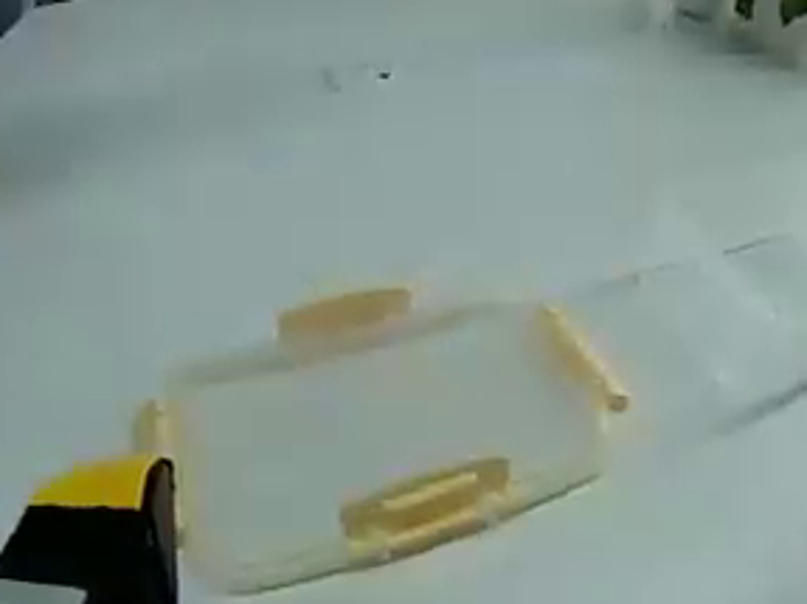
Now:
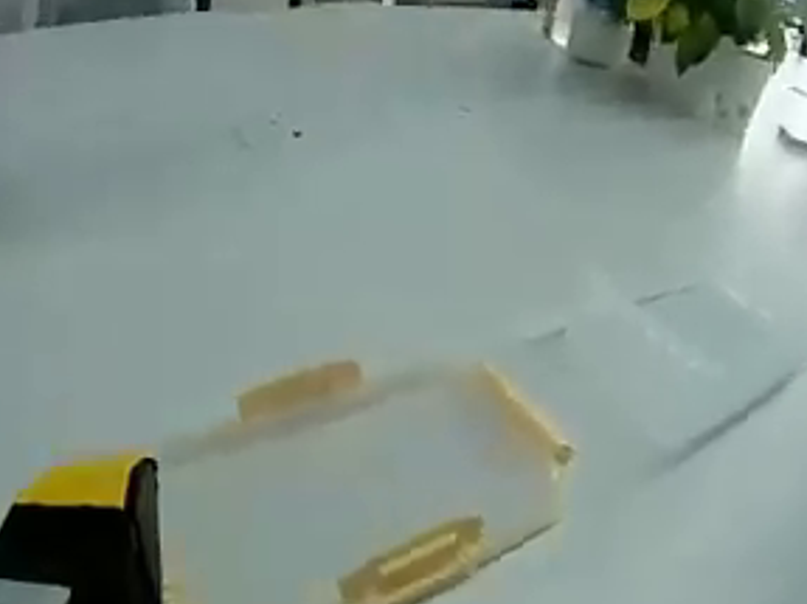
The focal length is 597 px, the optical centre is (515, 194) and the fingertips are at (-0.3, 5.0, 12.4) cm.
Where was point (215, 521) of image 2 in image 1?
[240, 445]
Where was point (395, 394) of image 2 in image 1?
[444, 328]
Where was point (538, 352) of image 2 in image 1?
[607, 296]
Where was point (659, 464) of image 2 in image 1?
[727, 420]
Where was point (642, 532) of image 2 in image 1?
[693, 493]
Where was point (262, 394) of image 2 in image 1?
[304, 315]
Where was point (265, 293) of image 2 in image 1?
[330, 223]
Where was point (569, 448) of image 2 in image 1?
[625, 397]
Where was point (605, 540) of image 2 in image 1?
[650, 498]
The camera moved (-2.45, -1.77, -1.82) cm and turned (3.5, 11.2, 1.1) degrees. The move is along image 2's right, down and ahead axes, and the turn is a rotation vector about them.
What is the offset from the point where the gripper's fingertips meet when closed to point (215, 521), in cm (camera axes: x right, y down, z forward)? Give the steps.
Match in image 1: (240, 445)
Lens distortion: too large to triangulate
Depth ~ 19.6 cm
Right of the camera ~ -12.4 cm
Down from the camera ~ 13.5 cm
From the fingertips = (right, down, depth) - fingertips = (-12.4, 13.5, 19.6) - (-0.3, 5.0, 12.4) = (-12.1, 8.5, 7.2) cm
Between the fingers? no
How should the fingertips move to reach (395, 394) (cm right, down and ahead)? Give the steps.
Match in image 1: (444, 328)
Lens distortion: too large to triangulate
Depth ~ 28.6 cm
Right of the camera ~ -6.1 cm
Down from the camera ~ 10.1 cm
From the fingertips = (right, down, depth) - fingertips = (-6.1, 10.1, 28.6) - (-0.3, 5.0, 12.4) = (-5.8, 5.1, 16.2) cm
Between the fingers? no
